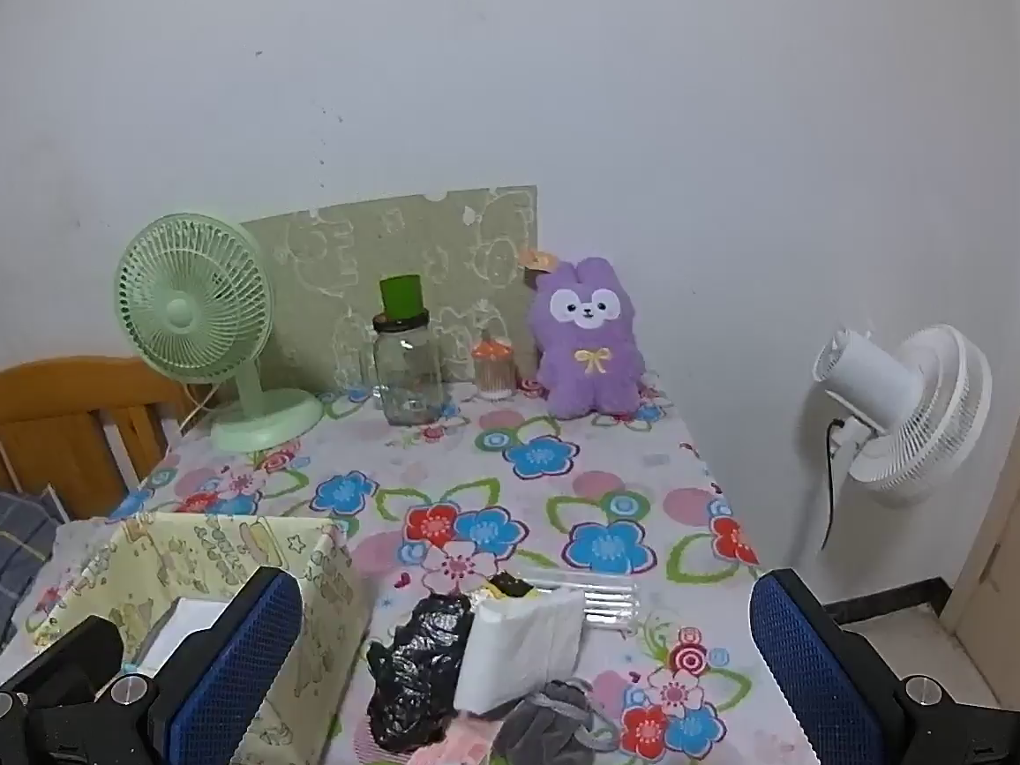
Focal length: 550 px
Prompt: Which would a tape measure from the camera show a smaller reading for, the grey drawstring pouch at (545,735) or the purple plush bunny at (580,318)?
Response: the grey drawstring pouch

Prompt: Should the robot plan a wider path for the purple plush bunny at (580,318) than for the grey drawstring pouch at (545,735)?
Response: yes

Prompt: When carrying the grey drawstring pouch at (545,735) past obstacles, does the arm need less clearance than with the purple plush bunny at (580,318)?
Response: yes

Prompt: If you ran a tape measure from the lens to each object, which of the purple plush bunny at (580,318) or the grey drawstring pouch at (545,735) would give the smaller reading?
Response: the grey drawstring pouch

